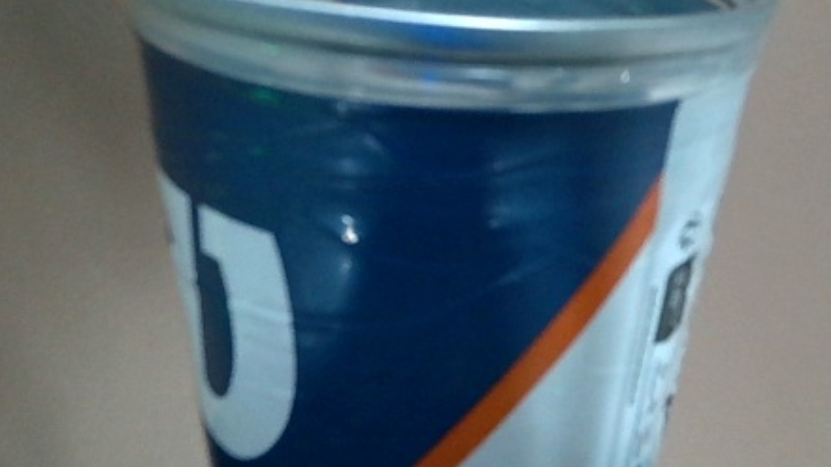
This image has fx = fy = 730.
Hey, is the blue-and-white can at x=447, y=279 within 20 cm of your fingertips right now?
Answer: yes
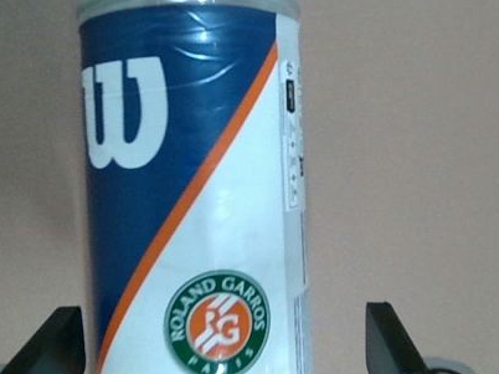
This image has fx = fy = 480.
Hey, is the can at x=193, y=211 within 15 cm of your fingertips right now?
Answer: yes
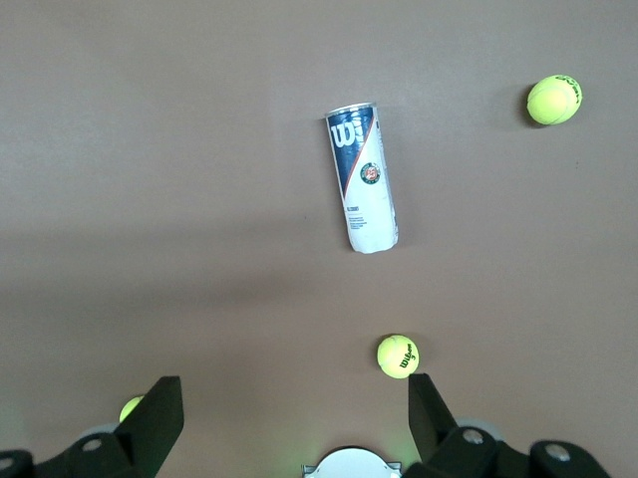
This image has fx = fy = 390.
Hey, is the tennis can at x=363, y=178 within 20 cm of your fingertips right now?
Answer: no
